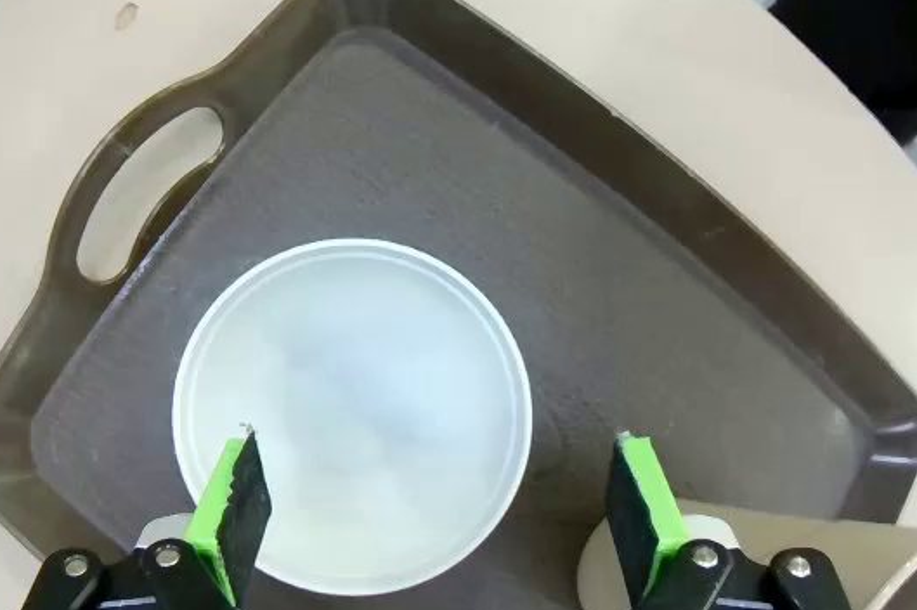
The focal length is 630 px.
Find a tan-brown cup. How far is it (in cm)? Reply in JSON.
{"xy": [864, 548], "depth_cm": 11.3}
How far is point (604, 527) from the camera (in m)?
0.237
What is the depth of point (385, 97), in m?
0.265
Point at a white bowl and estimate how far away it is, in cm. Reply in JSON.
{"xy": [359, 399], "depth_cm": 23.1}
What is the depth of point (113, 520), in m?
0.221
